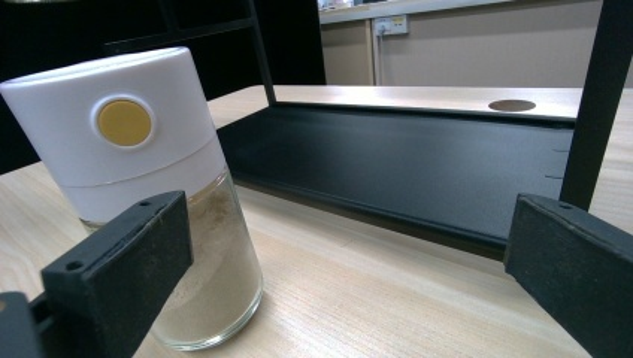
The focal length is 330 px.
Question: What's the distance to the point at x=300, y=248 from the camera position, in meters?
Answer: 0.231

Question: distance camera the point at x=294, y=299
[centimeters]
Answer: 19.1

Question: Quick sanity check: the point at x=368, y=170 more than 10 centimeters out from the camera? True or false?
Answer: true

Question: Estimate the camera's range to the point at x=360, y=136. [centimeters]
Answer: 37.1

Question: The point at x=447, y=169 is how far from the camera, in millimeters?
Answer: 279

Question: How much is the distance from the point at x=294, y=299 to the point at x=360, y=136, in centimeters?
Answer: 22.5

